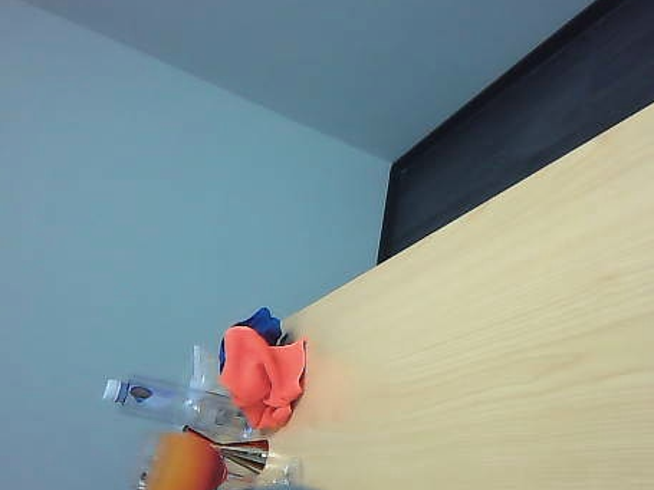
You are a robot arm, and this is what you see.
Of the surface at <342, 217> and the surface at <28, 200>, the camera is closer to the surface at <28, 200>.
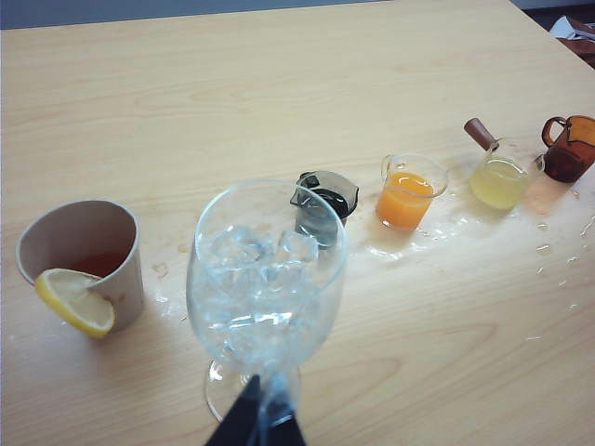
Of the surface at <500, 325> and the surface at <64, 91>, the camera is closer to the surface at <500, 325>.
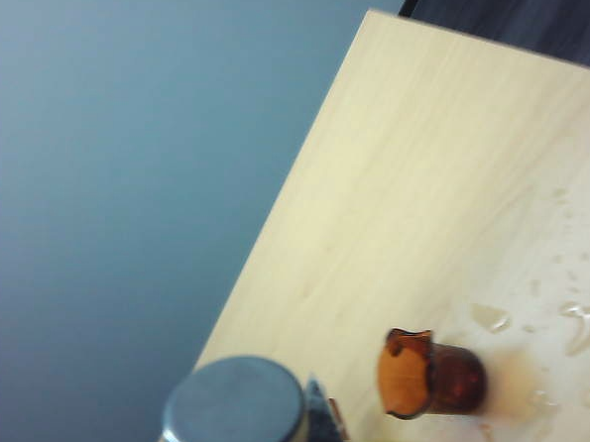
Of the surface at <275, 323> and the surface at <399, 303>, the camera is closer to the surface at <399, 303>.
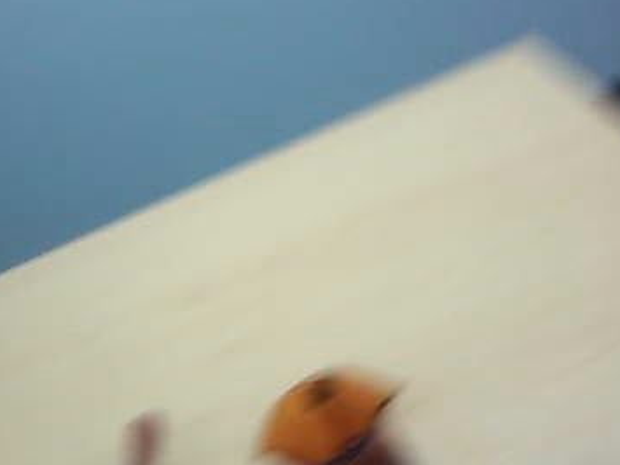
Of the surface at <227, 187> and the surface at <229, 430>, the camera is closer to the surface at <229, 430>.
